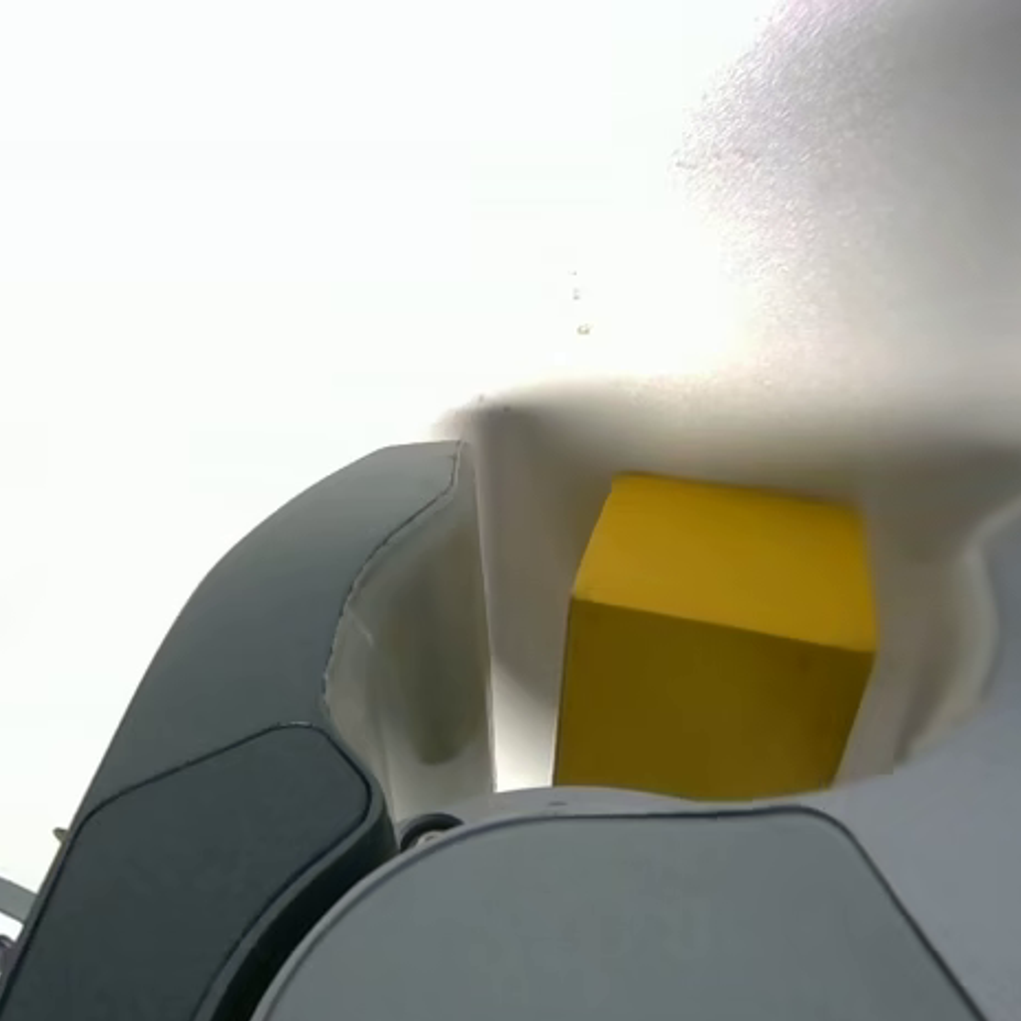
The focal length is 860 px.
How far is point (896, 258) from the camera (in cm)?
12.0
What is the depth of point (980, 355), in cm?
12.2
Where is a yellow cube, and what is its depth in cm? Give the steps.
Location: (722, 621)
Endpoints: (568, 625), (870, 659)
Apparent size = √((870 − 568)² + (659 − 625)²) = 304 px
Real size ≈ 3.8 cm
Depth = focal length × real size / apparent size = 860 × 3.8 / 304 = 10.8 cm
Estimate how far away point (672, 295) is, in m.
0.132
